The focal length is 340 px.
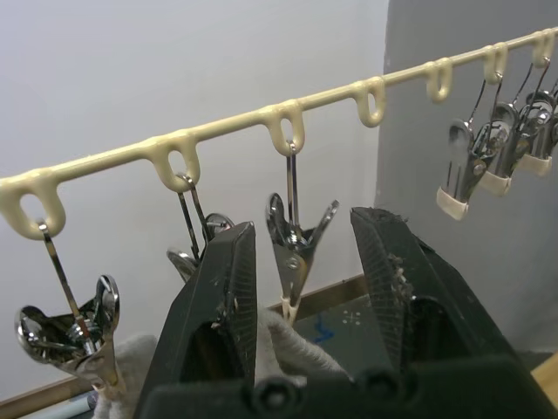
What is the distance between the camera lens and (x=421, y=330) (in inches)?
2.61

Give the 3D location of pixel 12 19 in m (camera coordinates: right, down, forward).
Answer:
(-0.361, -0.250, 0.451)

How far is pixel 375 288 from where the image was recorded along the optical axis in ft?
0.27

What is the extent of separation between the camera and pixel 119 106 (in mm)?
547

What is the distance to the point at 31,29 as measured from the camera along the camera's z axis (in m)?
0.46

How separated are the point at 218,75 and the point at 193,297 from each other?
1.907ft

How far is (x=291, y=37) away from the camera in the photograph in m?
0.61

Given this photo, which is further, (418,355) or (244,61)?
(244,61)

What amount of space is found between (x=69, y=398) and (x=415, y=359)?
1144 millimetres

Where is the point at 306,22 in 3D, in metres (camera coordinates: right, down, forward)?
(0.043, -0.331, 0.611)

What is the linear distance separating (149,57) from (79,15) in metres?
0.10

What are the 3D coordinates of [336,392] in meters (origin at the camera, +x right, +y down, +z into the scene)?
(0.008, 0.029, 0.053)

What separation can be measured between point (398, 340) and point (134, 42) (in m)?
0.58

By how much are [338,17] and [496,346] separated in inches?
27.03

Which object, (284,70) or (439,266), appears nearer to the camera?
(439,266)

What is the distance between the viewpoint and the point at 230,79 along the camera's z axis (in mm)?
601

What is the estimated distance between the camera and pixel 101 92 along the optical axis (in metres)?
0.53

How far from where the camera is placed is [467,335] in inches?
2.41

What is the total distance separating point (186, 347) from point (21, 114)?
59.4 cm

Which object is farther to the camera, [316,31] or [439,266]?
[316,31]

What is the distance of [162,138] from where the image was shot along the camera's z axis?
0.282ft

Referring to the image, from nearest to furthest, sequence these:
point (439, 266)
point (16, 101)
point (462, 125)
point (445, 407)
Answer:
1. point (445, 407)
2. point (439, 266)
3. point (462, 125)
4. point (16, 101)

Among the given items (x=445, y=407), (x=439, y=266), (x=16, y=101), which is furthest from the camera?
(x=16, y=101)
